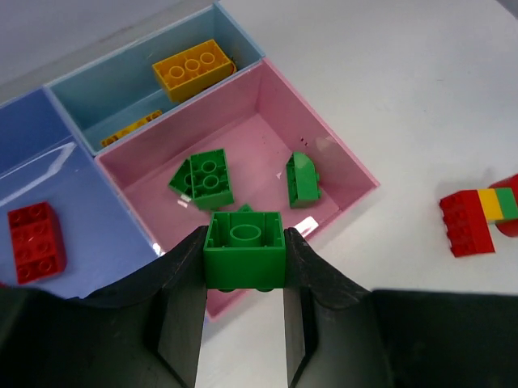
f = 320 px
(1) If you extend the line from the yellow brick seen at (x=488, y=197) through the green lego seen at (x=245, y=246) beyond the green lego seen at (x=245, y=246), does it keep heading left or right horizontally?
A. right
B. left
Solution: B
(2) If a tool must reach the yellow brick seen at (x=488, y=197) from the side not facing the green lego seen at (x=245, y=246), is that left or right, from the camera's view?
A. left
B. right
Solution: B
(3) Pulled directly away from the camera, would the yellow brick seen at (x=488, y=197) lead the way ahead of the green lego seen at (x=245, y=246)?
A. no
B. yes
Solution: B
